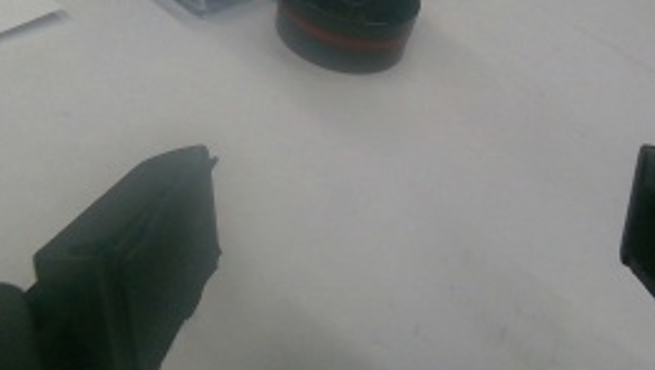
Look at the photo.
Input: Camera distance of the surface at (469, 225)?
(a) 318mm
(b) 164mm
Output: b
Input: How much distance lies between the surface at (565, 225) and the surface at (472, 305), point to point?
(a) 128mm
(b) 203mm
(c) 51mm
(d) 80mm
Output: c
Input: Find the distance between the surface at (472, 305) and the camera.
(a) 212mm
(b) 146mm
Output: b
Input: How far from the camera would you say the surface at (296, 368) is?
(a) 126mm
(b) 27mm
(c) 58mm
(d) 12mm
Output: a
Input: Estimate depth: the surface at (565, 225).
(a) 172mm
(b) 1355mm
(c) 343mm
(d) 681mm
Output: a
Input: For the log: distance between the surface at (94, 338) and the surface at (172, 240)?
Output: 17mm
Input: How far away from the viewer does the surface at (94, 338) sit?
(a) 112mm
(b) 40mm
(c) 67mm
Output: c
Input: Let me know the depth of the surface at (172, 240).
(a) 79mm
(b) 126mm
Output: a
